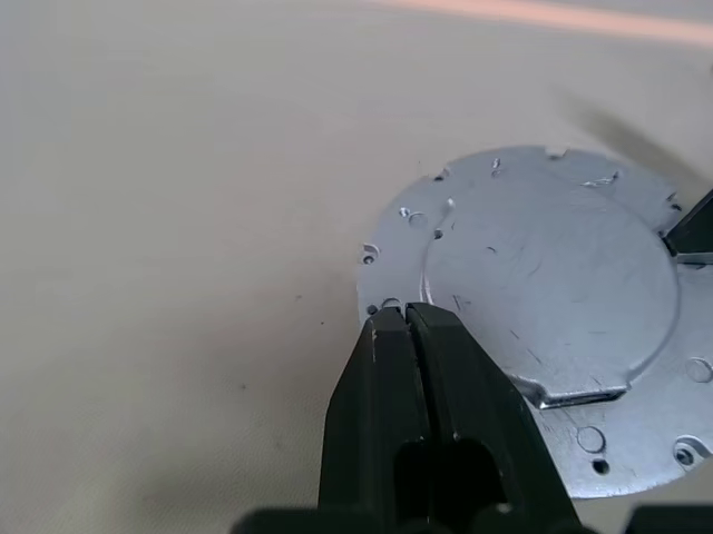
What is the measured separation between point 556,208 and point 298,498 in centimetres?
10.1

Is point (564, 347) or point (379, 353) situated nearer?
point (379, 353)

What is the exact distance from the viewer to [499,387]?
6.9 centimetres

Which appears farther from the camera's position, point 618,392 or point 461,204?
point 461,204

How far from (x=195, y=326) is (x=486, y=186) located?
92 millimetres

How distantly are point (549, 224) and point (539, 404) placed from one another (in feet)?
0.17

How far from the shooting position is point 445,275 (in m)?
0.11

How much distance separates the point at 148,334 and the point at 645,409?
0.398 feet

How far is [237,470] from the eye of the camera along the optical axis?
0.343 ft

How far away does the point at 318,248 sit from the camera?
0.481 ft

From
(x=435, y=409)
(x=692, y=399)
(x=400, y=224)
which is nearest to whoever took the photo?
(x=435, y=409)

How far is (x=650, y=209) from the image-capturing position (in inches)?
4.75

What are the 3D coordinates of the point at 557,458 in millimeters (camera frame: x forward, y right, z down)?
(88, 40, 38)

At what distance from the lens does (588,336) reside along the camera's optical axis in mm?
101

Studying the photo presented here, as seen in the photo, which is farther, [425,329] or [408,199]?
[408,199]

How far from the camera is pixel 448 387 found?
0.216 feet

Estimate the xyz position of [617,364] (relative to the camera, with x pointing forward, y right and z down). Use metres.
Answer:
(0.097, 0.058, 0.021)

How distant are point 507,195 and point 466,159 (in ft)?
0.06

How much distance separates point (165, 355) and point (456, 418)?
0.279 ft

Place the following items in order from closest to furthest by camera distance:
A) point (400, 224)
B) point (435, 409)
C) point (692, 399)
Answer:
point (435, 409)
point (692, 399)
point (400, 224)

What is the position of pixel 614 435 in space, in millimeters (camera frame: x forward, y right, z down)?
(90, 53, 34)

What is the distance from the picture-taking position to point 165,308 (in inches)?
4.88

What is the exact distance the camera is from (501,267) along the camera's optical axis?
0.11 m
